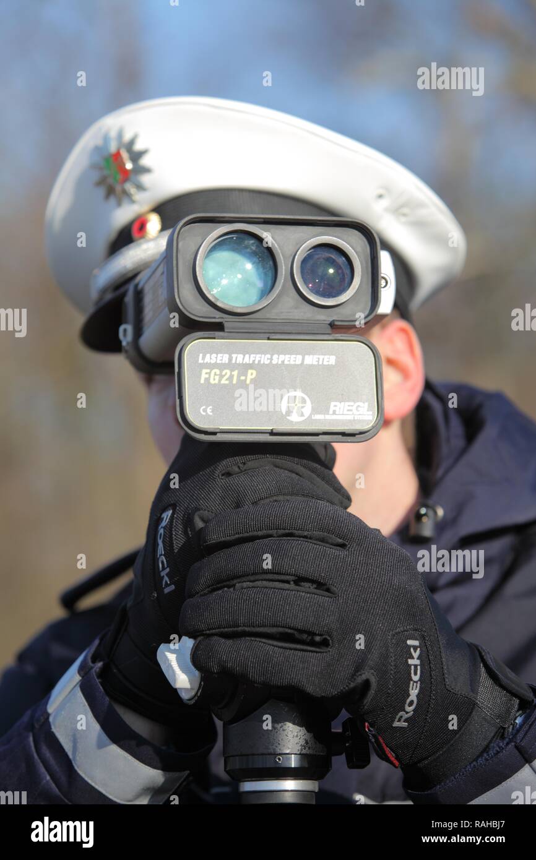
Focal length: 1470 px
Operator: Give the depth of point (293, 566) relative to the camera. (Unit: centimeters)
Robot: Around 79.7 centimeters
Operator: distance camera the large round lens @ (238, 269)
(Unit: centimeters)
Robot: Around 84.8 centimeters
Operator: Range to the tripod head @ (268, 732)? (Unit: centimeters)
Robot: Around 80.3 centimeters
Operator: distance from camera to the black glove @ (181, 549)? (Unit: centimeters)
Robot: Around 85.0 centimeters
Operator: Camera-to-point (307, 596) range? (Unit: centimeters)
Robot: Around 79.2 centimeters
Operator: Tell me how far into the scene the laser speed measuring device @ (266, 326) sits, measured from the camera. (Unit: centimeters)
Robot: Around 83.8 centimeters
